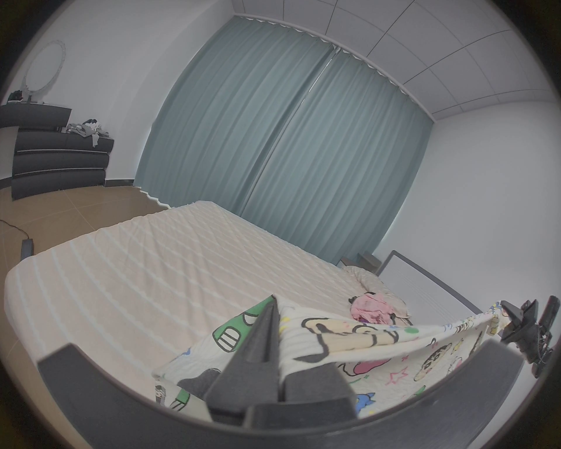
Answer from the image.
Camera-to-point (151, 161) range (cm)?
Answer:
145.2 centimeters.
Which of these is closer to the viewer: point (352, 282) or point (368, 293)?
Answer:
Point (368, 293).
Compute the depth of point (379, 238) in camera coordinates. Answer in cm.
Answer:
174.5 centimeters.
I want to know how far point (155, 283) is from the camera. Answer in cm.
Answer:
35.2 centimeters.
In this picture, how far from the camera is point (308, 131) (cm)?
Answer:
143.2 centimeters.
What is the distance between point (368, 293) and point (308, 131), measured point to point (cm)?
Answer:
159.9 centimeters.
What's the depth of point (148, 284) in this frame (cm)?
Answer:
33.5 centimeters.
